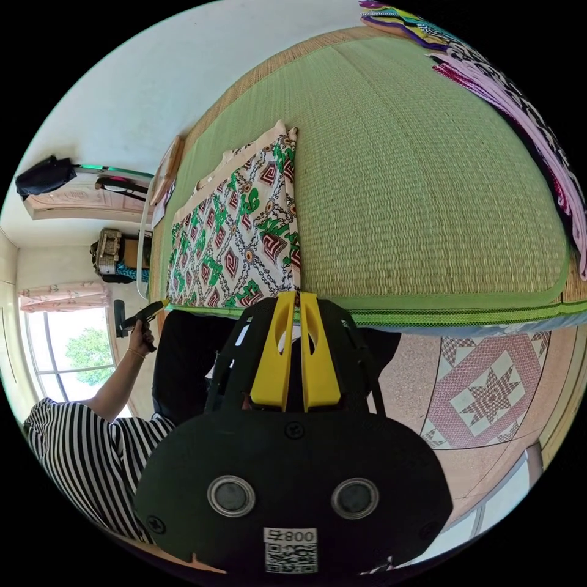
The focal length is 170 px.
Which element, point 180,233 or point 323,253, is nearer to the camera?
point 323,253

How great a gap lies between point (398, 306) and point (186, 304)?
0.64 m

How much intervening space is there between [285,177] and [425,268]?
0.948 ft

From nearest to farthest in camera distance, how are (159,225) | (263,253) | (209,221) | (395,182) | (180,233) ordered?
1. (395,182)
2. (263,253)
3. (209,221)
4. (180,233)
5. (159,225)

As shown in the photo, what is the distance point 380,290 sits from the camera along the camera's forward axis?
0.21 meters

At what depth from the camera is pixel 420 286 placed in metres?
0.17

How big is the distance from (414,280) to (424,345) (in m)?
0.86

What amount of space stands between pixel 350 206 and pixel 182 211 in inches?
30.42

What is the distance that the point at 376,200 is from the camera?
201mm

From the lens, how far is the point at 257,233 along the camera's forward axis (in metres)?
0.32

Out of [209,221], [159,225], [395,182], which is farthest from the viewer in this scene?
[159,225]

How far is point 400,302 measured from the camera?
0.621 ft

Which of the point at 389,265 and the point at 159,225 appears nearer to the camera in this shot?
the point at 389,265

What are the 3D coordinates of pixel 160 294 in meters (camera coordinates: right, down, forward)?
(-0.859, -0.032, 0.929)

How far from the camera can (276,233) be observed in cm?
29.4

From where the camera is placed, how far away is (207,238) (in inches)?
18.93

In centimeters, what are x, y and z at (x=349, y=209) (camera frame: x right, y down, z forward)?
(8.9, -13.6, 23.0)

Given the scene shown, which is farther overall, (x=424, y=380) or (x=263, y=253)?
(x=424, y=380)

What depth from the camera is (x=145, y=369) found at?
8.839ft

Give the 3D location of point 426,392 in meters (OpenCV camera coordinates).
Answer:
(0.798, 0.551, 0.726)

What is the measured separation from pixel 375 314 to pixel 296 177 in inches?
11.15

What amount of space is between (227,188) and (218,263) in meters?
0.22

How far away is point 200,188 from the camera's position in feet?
1.76
